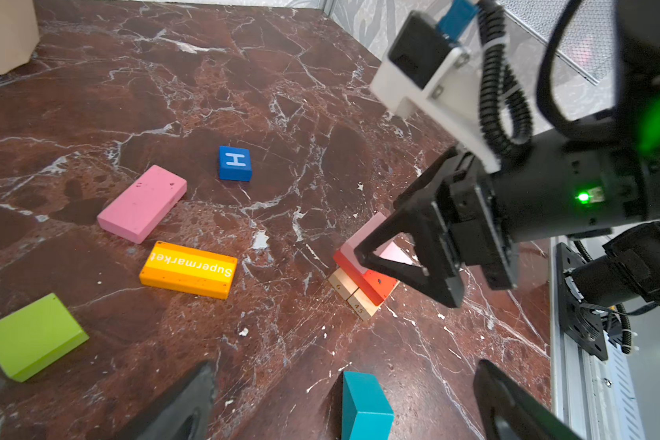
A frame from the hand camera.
<question>If a vertical line is drawn on the image halfway between the blue cube at <234, 157> and the green cube at <36, 340>, is the green cube at <36, 340> to its right or left? Return JSON.</question>
<answer>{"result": "left"}</answer>
<question>In a selfie-style mirrored version of this photo, is the orange block at <187, 269> on the left side? Return JSON.</question>
<answer>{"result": "no"}</answer>
<question>Panning which way, left or right, would bring the pink block at <142, 205> through the centre of the view before it exits? Return JSON.</question>
<answer>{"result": "left"}</answer>
<question>With pixel x growing to the right, is the blue cube at <234, 157>'s x-coordinate smaller or larger than the gripper's in the camera image? Return JSON.</question>
<answer>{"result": "smaller"}</answer>
<question>Was the camera aimed too far right to have the pink block at <142, 205> centred? Return JSON.</question>
<answer>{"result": "yes"}</answer>
<question>Should an alarm that triggers when the orange block at <187, 269> is left of the gripper in the camera view stay silent? Return JSON.</question>
<answer>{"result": "no"}</answer>
